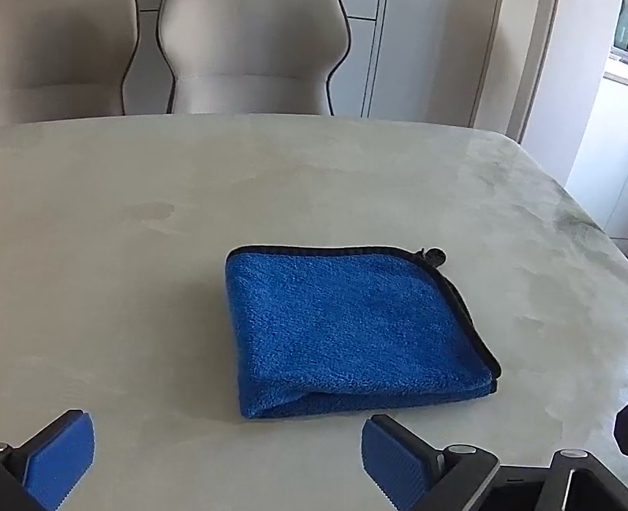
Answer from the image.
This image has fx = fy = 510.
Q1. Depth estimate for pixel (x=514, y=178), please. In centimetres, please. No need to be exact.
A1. 68 centimetres or so.

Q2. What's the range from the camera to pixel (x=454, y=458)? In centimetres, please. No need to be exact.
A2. The depth is 10 centimetres.

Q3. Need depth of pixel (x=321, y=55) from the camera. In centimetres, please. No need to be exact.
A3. About 118 centimetres from the camera.

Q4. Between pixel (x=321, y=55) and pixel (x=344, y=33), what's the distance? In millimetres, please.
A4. Close to 80 millimetres.

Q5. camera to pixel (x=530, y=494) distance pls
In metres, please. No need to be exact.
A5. Roughly 0.08 metres.

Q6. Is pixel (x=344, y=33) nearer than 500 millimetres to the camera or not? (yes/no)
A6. no

